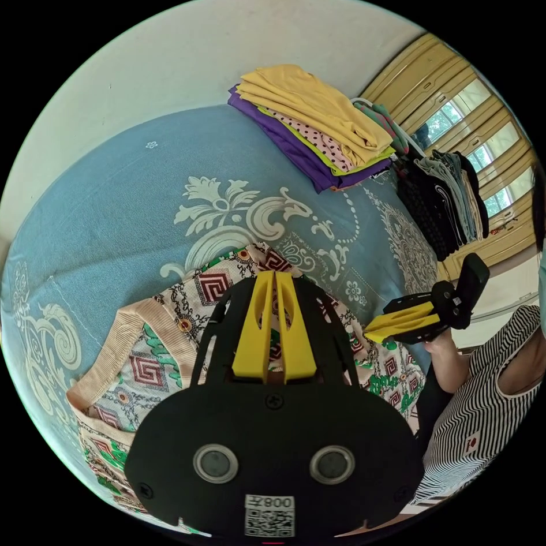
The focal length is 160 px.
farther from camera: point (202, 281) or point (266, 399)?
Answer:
point (202, 281)
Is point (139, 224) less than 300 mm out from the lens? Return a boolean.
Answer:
true
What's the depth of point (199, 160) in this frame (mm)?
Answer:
217 mm
